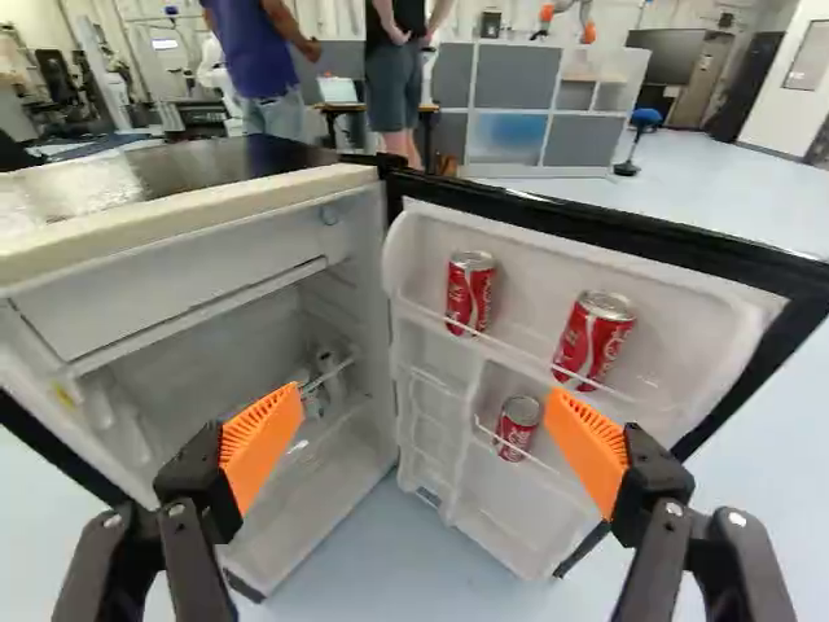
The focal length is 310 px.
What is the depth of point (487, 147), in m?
3.391
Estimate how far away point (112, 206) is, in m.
0.288
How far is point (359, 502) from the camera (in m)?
0.817
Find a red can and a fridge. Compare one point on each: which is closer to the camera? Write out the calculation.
Red can: pixel (602, 318), depth ~ 29.1 cm
Fridge: pixel (157, 311), depth ~ 36.8 cm
Comparison: 29.1 < 36.8
Closer: red can
